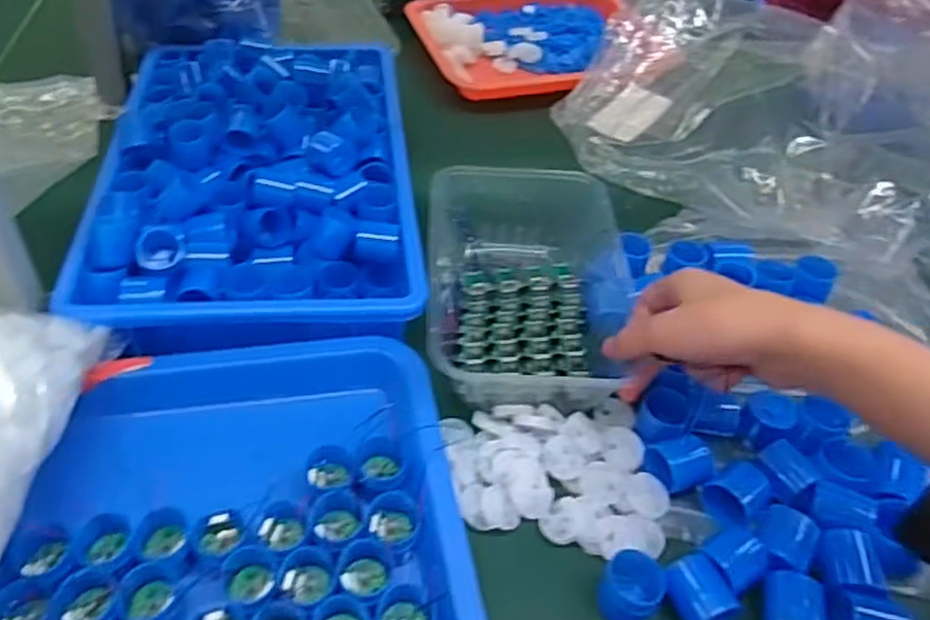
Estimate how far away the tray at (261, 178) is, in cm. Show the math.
Edges: (54, 288), (426, 285)
Actual size ≈ 30.8 cm
Size in pixels = sqrt((426 - 54)^2 + (288 - 285)^2) = 372 px
Focal length ≈ 710 px
Depth = focal length * actual size / size in pixels = 710 * 30.8 / 372 = 58.8 cm
